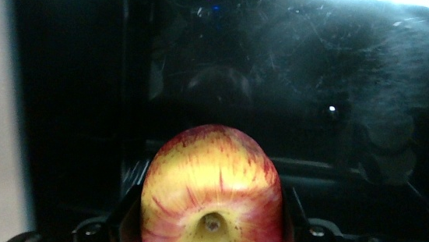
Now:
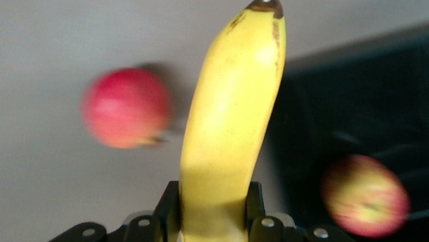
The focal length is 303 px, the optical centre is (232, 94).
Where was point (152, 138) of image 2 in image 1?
out of view
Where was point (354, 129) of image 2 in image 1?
[238, 73]
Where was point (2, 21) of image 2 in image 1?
out of view
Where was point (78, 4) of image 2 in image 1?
out of view
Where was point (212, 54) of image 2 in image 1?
out of view
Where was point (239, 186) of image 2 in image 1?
moved
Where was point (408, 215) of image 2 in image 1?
hidden
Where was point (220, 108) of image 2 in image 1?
out of view
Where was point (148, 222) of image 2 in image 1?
on the gripper
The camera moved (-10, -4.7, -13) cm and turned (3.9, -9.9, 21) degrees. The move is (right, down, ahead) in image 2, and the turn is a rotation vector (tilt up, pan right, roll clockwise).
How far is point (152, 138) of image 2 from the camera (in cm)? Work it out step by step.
Same point in image 1: out of view, so can't triangulate
Estimated depth ≈ 28.4 cm
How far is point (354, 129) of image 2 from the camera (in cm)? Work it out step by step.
Same point in image 1: (238, 73)
Lens distortion: small
With the camera's turn undone = (238, 73) rotated by (-3.9, 9.9, -21) degrees = (285, 83)
Parallax in x = 285 - 354 = -69 px
Pixels from centre = 285 - 232 = 53 px
Depth = (focal length · move right - pixels from centre · move ahead) / parallax = (303 · (-10) - 53 · (-13)) / (-69) = (-3030 - (-689)) / (-69) = -2341 / (-69) = 33.9 cm
